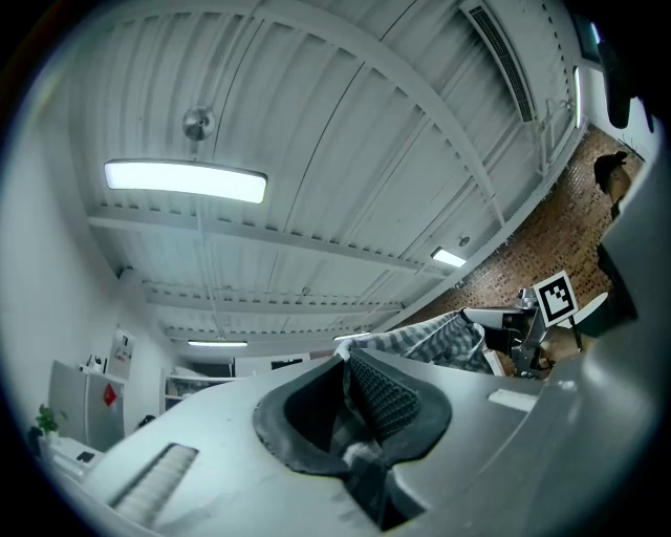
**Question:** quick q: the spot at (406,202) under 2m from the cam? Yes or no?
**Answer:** yes

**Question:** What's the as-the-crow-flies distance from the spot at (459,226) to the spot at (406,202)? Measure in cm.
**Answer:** roughly 133.7cm

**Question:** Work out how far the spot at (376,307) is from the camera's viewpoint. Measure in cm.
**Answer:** roughly 346.4cm

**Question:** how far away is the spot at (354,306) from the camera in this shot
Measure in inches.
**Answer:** roughly 132.6in

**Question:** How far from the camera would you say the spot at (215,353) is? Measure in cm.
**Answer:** roughly 297.5cm

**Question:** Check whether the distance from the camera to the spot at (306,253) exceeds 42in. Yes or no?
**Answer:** yes

